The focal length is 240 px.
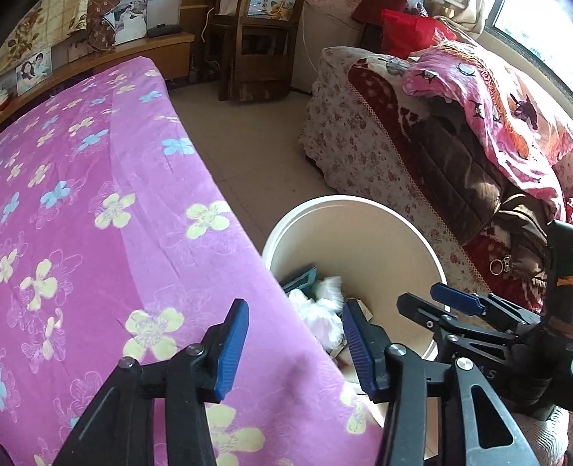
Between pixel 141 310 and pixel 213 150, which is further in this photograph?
pixel 213 150

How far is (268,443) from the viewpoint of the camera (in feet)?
0.30

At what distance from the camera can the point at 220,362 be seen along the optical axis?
0.07 m

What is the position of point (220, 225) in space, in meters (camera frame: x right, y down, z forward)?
(-0.048, -0.006, 0.169)

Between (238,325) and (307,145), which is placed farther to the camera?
(307,145)

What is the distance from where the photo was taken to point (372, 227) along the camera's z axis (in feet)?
1.18

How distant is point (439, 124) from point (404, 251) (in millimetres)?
292

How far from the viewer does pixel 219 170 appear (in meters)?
0.84

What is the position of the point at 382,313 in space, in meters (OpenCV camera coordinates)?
(0.187, 0.155, 0.417)

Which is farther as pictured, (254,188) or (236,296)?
(254,188)

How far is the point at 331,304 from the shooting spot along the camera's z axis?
0.43 m

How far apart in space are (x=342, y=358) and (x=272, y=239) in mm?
286

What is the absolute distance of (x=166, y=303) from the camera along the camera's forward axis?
0.13 m

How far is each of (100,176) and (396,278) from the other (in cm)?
44.4

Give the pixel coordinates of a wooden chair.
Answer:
(256, 37)

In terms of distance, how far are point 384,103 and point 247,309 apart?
1.931 ft

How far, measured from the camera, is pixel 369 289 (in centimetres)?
44.2

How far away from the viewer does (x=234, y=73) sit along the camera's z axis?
0.99 metres
